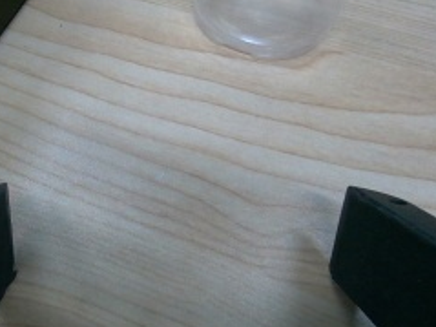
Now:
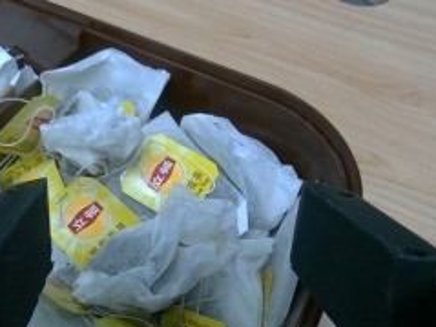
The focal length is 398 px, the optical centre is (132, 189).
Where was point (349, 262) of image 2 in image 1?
on the gripper
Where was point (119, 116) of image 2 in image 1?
out of view
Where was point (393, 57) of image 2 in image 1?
out of view
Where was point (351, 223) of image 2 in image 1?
on the gripper
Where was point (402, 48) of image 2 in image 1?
out of view
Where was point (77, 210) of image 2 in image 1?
out of view
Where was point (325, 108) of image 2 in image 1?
out of view
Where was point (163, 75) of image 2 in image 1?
out of view
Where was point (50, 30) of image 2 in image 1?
out of view
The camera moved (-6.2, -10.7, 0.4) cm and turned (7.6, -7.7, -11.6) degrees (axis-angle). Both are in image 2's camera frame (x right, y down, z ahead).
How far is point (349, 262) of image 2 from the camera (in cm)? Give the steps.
Same point in image 1: it moves with the camera, so can't triangulate
Estimated depth ≈ 7.7 cm
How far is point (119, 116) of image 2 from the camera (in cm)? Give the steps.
Same point in image 1: out of view, so can't triangulate
Estimated depth ≈ 13.4 cm
